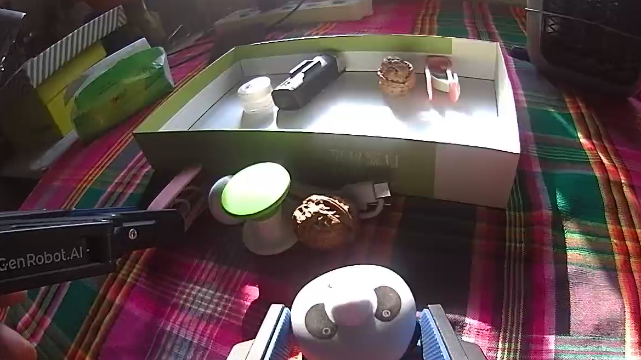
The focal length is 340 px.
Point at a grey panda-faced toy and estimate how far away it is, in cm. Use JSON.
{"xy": [353, 316], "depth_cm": 10.6}
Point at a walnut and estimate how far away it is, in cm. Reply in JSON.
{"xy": [325, 223], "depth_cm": 13.8}
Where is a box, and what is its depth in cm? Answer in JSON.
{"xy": [441, 148], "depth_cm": 13.9}
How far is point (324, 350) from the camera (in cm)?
10.8
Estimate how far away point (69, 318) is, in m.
0.148
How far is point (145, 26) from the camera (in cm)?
44.1
